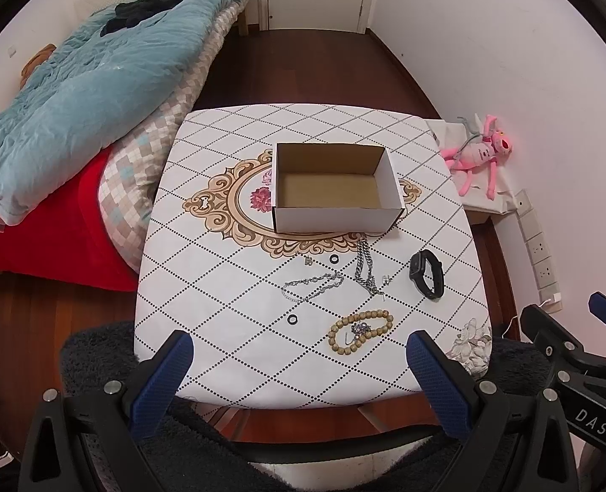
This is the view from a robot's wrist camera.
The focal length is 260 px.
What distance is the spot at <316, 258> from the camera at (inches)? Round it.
15in

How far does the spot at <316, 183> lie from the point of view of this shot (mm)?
422mm

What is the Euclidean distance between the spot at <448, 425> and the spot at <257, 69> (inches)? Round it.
69in

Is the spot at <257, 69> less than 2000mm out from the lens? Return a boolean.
True

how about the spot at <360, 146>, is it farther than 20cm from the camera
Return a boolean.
True

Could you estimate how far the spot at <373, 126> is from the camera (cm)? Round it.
50cm

